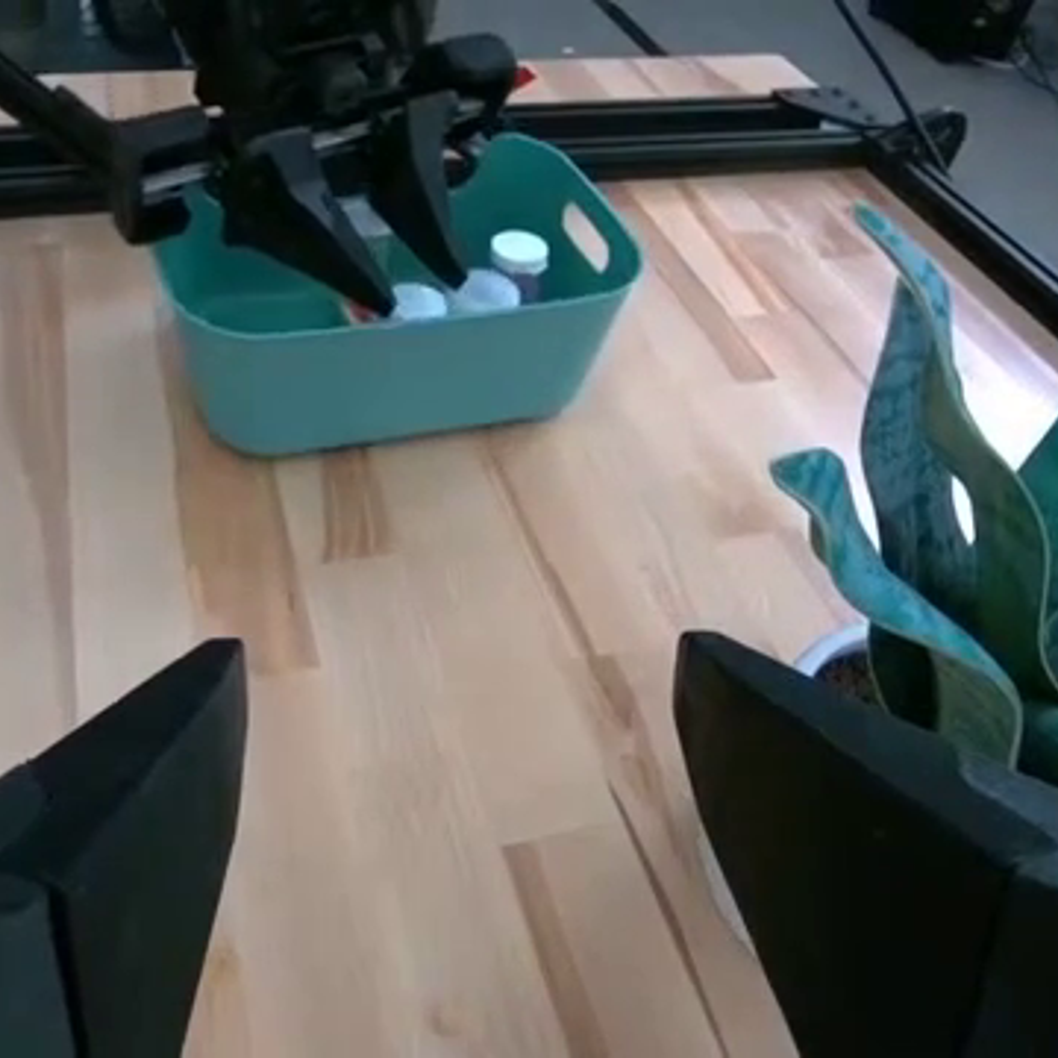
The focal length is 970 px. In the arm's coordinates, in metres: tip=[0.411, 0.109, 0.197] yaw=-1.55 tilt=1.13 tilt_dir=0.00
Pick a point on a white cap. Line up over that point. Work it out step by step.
White cap: pixel (518, 248)
Spot straight below the gripper: below the image
Gap right in the image ≈ 0.052 m
Gap up in the image ≈ 0.330 m
Image right, in the arm's axes = (cos(yaw), sin(yaw)) = (cos(-1.55), sin(-1.55)) = (0.021, -1.000)
Image up, in the arm's axes = (-sin(yaw), cos(yaw)) = (1.000, 0.021)
Move = gap right * image right + gap up * image up = 0.052 * (0.021, -1.000) + 0.330 * (1.000, 0.021) = (0.331, -0.045) m
Target = tip + move = (0.411, 0.109) + (0.331, -0.045) = (0.742, 0.064) m
Distance to move = sqrt(0.331^2 + (-0.045)^2) = 0.334 m
Lined up before the move (within 0.02 m)? 0.334 >= 0.02, so no
